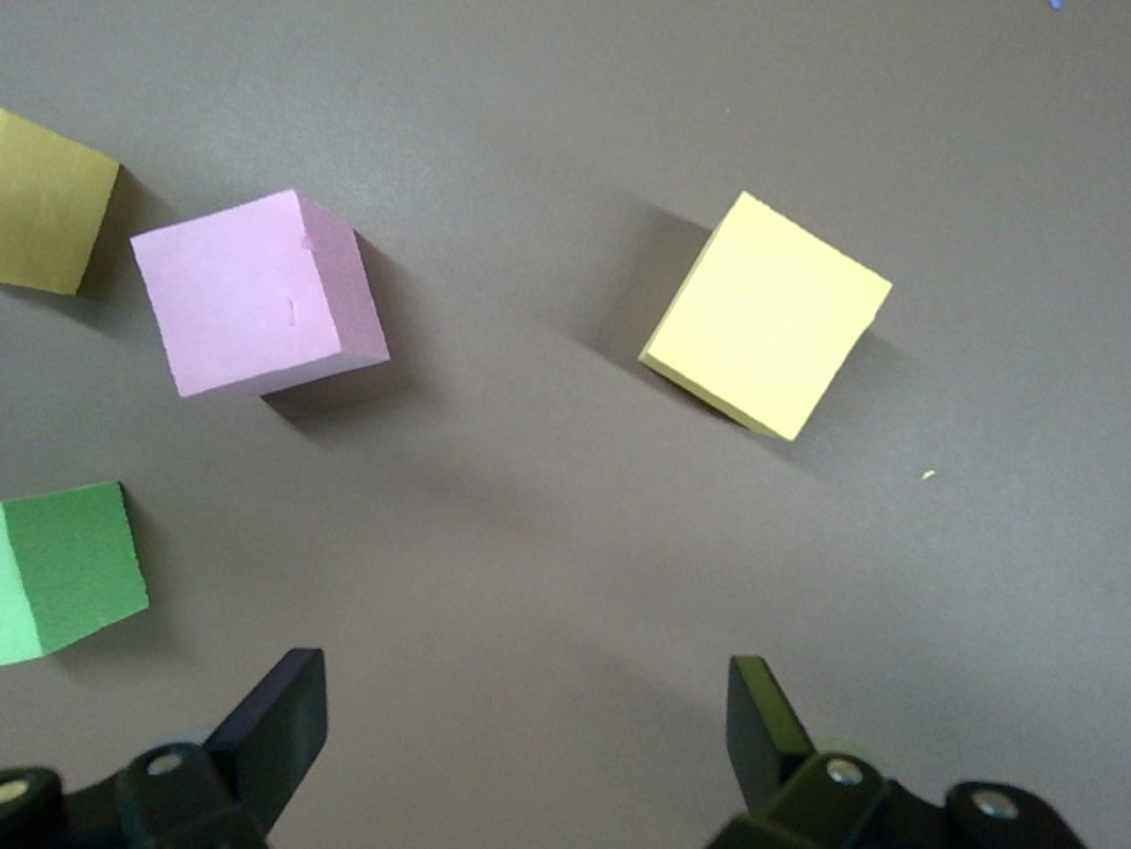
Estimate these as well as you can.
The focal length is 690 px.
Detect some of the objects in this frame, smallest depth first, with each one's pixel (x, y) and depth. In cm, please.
yellow cube: [767, 312], 23.1 cm
pink cube: [271, 294], 24.0 cm
green cube: [69, 570], 27.3 cm
yellow cube: [55, 191], 27.4 cm

